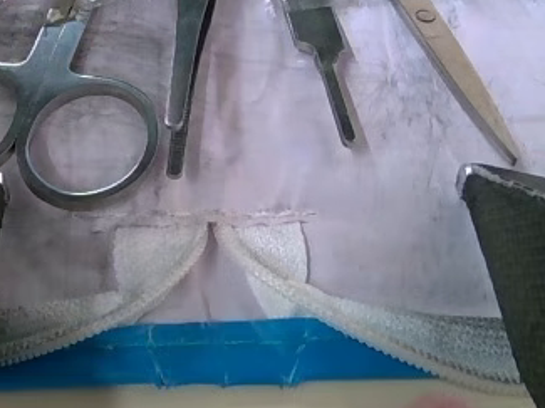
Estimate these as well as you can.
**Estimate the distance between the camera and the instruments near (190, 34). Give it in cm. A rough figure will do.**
11

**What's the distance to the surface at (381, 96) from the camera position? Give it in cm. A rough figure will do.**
11

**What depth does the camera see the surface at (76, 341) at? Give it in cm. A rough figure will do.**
8

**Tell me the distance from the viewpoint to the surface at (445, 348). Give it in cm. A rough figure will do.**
9

